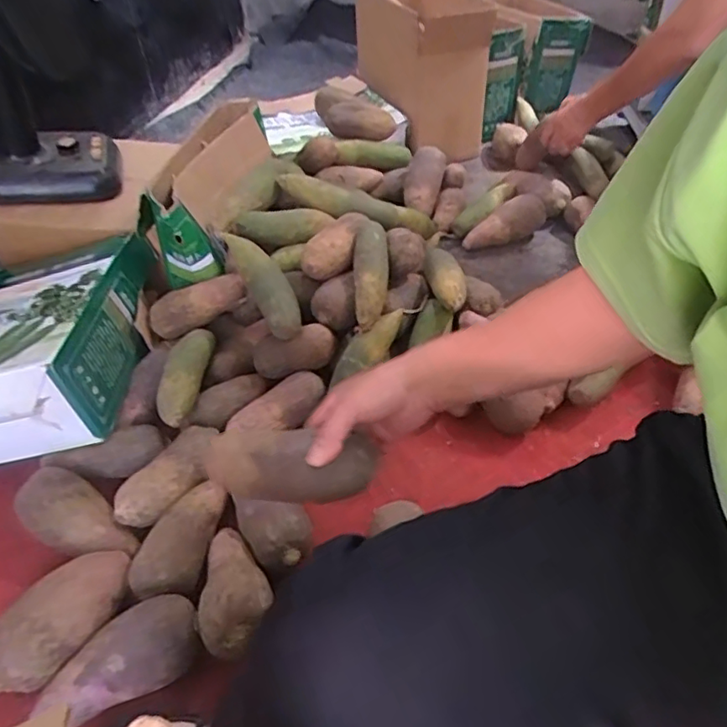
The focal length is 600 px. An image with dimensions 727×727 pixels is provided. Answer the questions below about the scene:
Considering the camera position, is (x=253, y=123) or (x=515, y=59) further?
(x=515, y=59)

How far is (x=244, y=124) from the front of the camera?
48.00 inches

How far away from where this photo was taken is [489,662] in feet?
0.818

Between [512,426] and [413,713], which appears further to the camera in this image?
[512,426]

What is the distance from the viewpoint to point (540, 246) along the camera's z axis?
4.140 ft

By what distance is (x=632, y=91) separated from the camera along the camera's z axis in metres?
1.094

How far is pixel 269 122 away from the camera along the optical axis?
137.6 centimetres

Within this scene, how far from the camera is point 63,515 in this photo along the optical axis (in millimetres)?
723

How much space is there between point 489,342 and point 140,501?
0.495 meters

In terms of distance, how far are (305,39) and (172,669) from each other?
2246 mm

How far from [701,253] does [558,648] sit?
186 mm

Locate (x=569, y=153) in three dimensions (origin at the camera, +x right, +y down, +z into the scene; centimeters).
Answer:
(43.9, -44.8, 126.8)

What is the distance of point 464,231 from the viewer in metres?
1.228

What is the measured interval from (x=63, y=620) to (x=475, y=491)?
0.504 metres

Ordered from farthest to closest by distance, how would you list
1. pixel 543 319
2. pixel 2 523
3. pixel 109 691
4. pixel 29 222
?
pixel 29 222
pixel 2 523
pixel 109 691
pixel 543 319

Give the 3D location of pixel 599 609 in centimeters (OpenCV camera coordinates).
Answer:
(10.2, 10.6, 25.7)

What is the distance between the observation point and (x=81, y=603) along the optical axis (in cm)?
62.4

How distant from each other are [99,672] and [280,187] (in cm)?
76.9

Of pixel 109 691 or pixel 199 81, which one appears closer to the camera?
pixel 109 691

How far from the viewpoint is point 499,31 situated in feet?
4.667

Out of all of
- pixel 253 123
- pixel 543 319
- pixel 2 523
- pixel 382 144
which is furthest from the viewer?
pixel 382 144

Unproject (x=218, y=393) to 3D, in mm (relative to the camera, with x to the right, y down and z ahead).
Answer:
(-212, 44, 872)

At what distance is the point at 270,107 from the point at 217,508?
1.058 m
